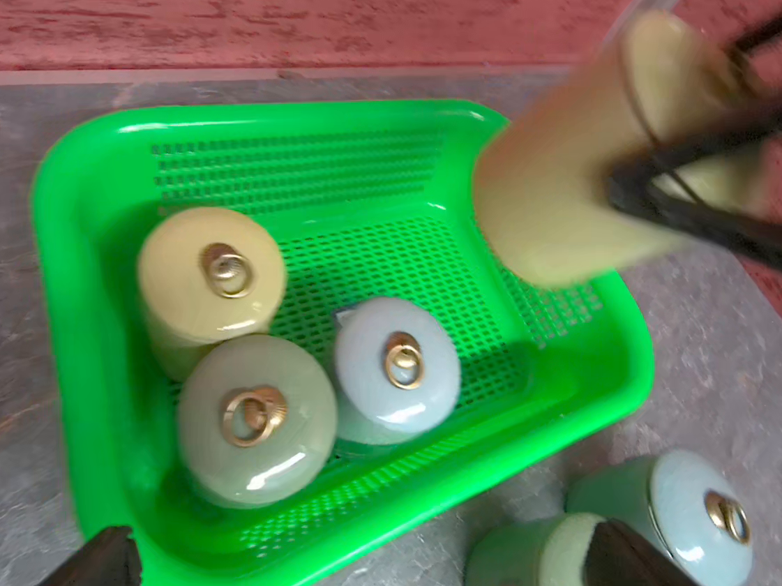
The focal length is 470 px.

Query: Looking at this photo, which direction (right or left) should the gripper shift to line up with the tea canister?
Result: right
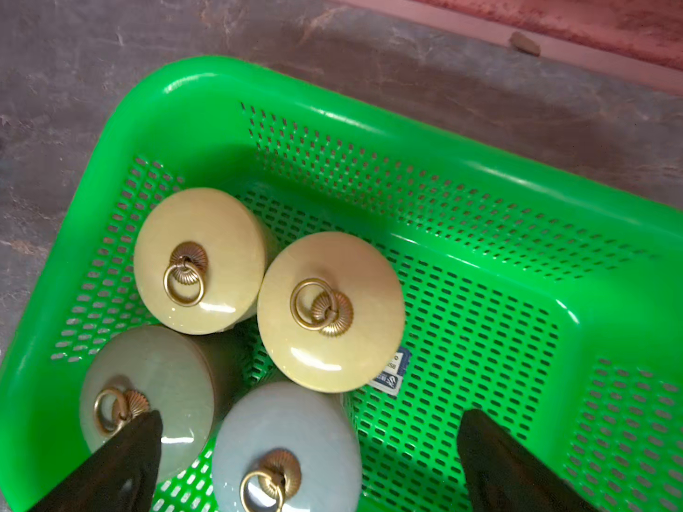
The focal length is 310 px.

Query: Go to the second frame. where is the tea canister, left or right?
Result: left
